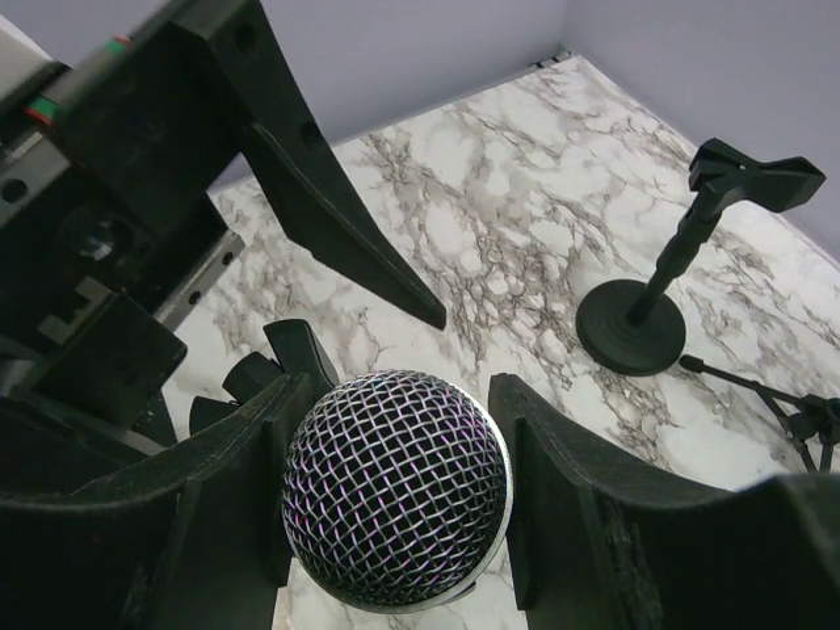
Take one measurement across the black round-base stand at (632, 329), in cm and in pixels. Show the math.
True span ≈ 10.5 cm
Endpoints: (583, 302), (678, 355)
Apparent span = √((678 - 583)² + (355 - 302)²) = 109 px
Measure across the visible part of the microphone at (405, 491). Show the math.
True span ≈ 4.6 cm
Endpoints: (284, 491), (512, 491)
Apparent span = 512 - 284 = 228 px
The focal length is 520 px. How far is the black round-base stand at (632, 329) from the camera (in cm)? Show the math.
Depth = focal length × true span / apparent span = 520 × 10.5 / 109 = 50.1 cm
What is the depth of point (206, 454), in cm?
8.7
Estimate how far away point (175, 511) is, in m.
0.07
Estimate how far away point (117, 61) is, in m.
0.12
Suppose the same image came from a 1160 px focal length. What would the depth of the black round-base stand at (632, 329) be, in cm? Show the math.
Depth = focal length × true span / apparent span = 1160 × 10.5 / 109 = 111.7 cm
